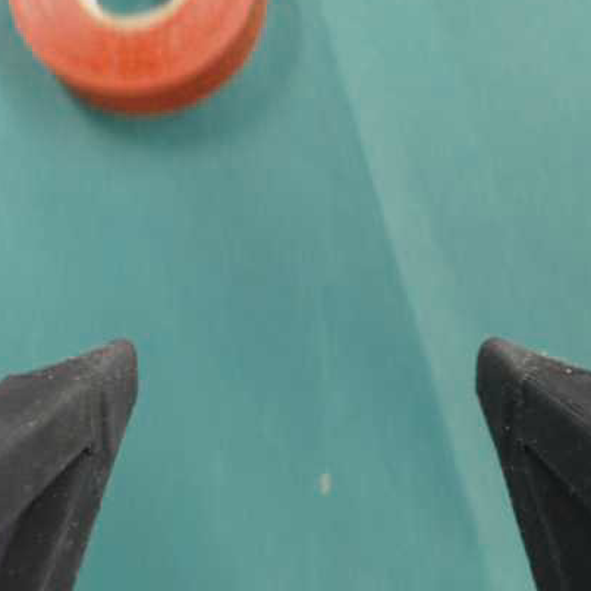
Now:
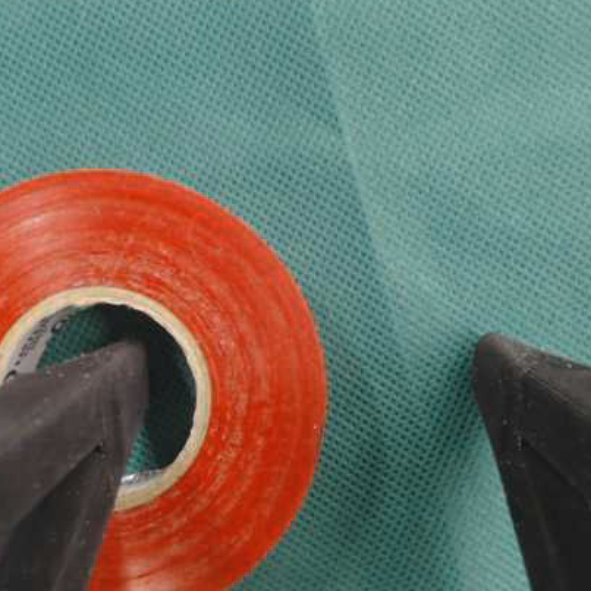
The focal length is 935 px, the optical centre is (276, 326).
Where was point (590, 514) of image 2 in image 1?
on the gripper
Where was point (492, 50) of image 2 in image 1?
out of view
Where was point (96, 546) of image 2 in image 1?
on the gripper
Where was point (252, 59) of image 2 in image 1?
out of view
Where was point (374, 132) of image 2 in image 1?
out of view
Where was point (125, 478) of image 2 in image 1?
moved
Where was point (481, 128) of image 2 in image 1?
out of view
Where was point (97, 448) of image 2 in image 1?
on the gripper
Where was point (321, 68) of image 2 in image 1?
out of view
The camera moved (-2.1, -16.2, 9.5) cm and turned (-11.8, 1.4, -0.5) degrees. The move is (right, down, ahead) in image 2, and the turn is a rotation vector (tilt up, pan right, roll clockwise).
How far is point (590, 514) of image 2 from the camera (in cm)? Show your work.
Match in image 1: it moves with the camera, so can't triangulate
Depth ≈ 12.9 cm
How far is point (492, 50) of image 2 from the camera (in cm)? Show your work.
Match in image 1: out of view, so can't triangulate
Depth ≈ 15.8 cm
